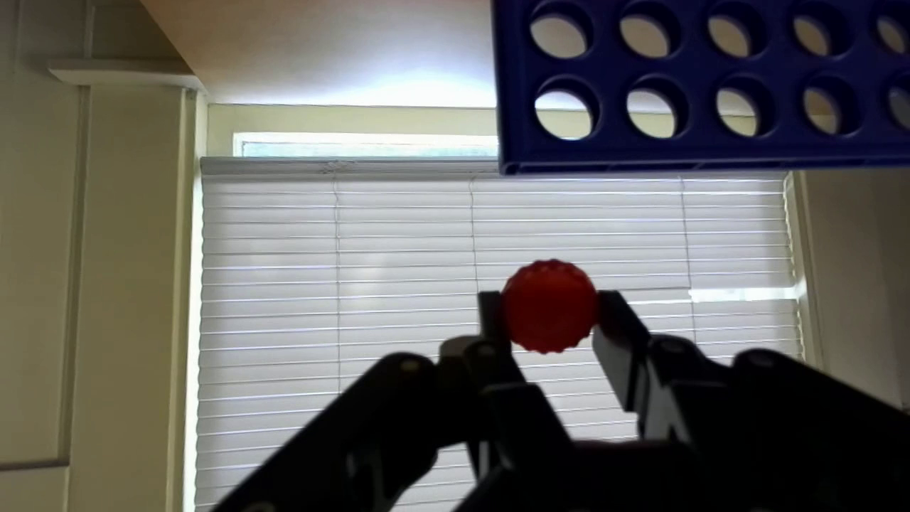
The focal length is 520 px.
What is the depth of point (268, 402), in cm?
68.0
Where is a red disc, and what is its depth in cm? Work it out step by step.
Position in the image: (548, 292)
Endpoints: (546, 261), (554, 351)
Span in pixels = √((554 - 546)² + (351 - 261)²) = 90 px
True span ≈ 2.8 cm
Depth = focal length · true span / span in pixels = 520 · 2.8 / 90 = 16.2 cm
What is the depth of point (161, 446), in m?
0.645
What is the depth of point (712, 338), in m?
0.789
